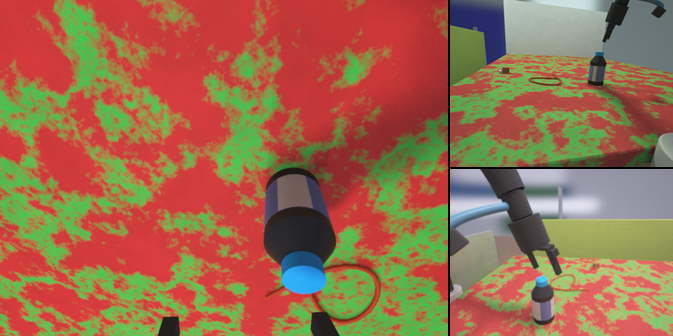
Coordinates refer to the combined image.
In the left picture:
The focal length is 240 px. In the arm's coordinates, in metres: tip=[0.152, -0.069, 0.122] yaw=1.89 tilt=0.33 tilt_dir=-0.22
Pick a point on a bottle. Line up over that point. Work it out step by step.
Bottle: pixel (298, 229)
Going straight down, the gripper lands at: (259, 180)
Error right in the image ≈ 0.033 m
Error up in the image ≈ 0.012 m (measured in the arm's xy plane; from this camera angle, the point appears below the landing spot)
Image right, in the arm's axes = (cos(yaw), sin(yaw)) = (cos(1.89), sin(1.89)) = (-0.314, 0.949)
Image up, in the arm's axes = (-sin(yaw), cos(yaw)) = (-0.949, -0.314)
Move = error right * image right + error up * image up = 0.033 * (-0.314, 0.949) + 0.012 * (-0.949, -0.314) = (-0.022, 0.028) m
Target = tip + move = (0.152, -0.069) + (-0.022, 0.028) = (0.130, -0.041) m
Length of the move = sqrt((-0.022)^2 + 0.028^2) = 0.036 m
Lined up to begin with (within 0.02 m)? 0.036 >= 0.02, so no
